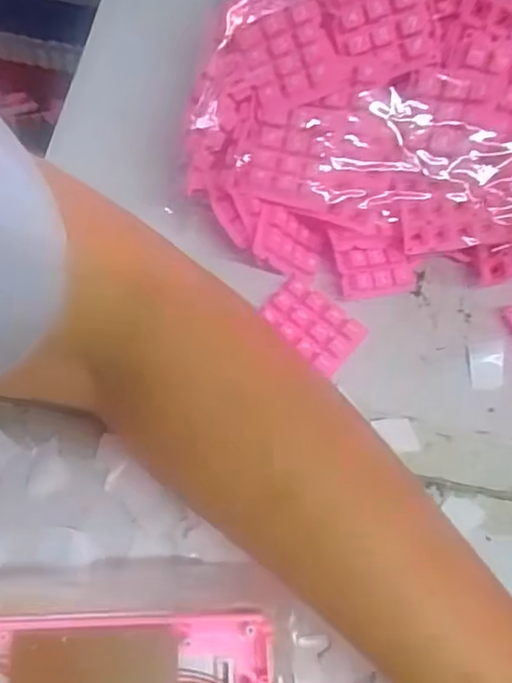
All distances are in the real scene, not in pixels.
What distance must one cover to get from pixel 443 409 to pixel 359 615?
0.587 feet

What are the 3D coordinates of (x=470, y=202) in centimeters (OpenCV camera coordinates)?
(12.0, -7.9, 34.3)

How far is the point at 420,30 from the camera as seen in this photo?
333 mm

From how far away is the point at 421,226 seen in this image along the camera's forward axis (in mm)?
357

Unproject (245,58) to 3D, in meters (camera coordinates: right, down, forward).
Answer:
(-0.007, -0.163, 0.337)

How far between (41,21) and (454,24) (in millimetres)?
901

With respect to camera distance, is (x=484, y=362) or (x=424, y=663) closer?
(x=424, y=663)

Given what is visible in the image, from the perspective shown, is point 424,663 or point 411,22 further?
point 411,22

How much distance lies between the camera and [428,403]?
355 mm

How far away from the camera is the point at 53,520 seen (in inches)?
12.01

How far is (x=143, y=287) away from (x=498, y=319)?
0.27 meters

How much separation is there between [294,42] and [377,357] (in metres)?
0.19

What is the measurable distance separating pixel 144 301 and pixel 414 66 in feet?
0.78

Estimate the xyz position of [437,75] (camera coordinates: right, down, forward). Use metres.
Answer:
(0.099, -0.147, 0.333)

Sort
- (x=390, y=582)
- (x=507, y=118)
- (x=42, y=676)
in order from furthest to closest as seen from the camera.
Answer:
(x=507, y=118), (x=42, y=676), (x=390, y=582)

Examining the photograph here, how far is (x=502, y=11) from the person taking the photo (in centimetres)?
34.2

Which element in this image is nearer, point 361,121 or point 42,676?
point 42,676

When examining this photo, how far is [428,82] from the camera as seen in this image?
1.093 feet

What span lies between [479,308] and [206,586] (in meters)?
0.24

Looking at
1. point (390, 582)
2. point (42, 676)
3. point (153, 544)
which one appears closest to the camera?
point (390, 582)

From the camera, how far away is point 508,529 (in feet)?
1.12

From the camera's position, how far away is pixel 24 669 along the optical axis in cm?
24.4

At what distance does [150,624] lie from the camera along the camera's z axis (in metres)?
0.26
